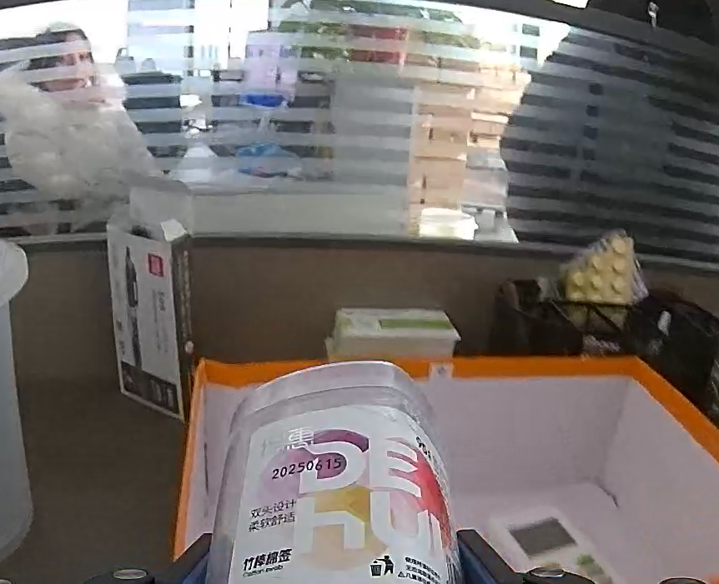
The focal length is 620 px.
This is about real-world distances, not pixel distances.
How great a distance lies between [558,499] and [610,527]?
4.4cm

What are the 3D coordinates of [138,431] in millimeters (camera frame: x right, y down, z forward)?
(-172, 105, 454)

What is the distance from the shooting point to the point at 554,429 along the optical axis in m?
0.400

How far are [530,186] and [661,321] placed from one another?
169 mm

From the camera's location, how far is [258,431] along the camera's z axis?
0.138 meters

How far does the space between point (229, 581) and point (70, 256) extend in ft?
1.451

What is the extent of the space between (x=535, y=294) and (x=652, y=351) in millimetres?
119

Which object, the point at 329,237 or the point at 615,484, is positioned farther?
the point at 329,237

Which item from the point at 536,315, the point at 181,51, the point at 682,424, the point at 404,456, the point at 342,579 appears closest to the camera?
the point at 342,579

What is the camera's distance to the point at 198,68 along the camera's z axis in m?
0.455

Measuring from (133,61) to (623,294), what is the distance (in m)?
0.462

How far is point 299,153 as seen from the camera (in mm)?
490

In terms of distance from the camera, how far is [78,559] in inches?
12.70

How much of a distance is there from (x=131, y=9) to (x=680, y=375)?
1.752 ft

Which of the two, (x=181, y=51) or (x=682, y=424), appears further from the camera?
(x=181, y=51)

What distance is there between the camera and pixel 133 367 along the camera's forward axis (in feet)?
1.590

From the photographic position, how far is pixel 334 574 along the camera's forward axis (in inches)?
3.85

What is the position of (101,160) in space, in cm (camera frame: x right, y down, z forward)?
(-20.6, -11.3, 46.9)

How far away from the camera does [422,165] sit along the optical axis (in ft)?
1.659

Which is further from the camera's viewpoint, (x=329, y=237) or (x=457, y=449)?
(x=329, y=237)

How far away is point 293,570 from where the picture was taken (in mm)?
100

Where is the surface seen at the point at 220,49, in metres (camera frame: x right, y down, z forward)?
(-0.105, -0.192, 0.453)

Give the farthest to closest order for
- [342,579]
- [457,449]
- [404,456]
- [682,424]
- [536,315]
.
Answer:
[536,315] → [457,449] → [682,424] → [404,456] → [342,579]
